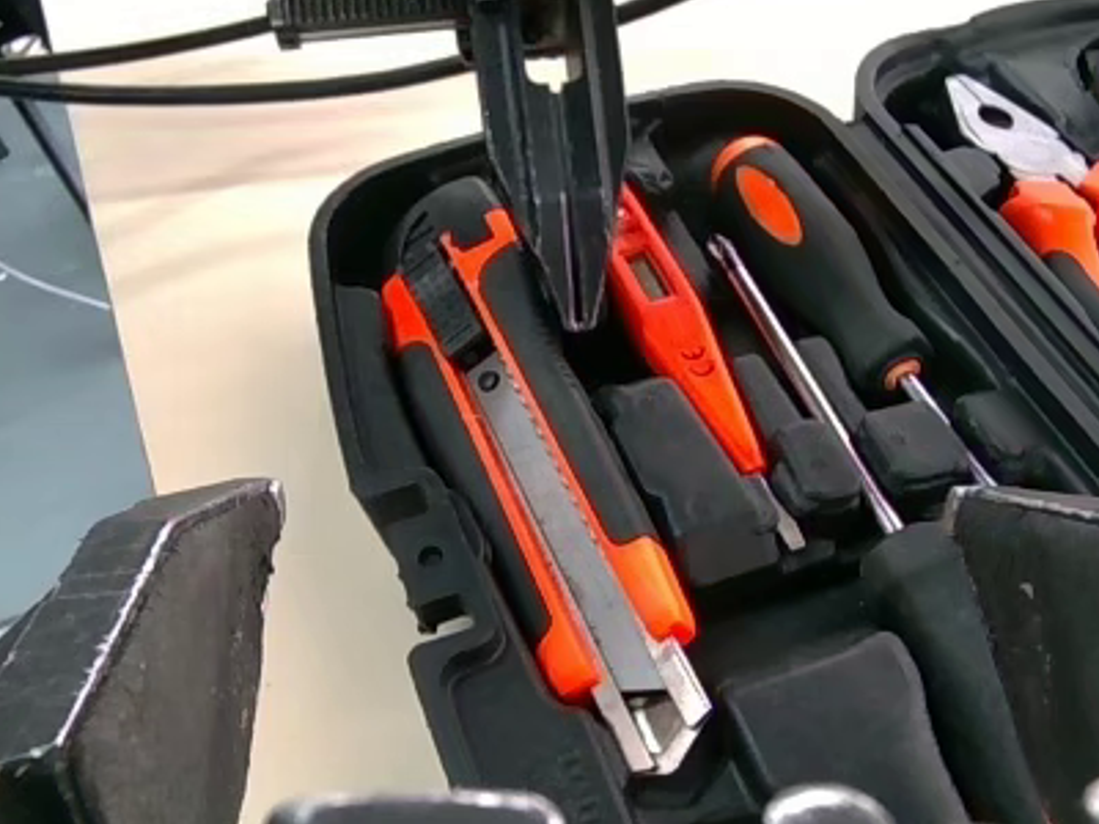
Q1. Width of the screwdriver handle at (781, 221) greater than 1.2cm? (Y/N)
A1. Y

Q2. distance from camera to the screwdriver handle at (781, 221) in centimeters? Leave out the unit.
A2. 26

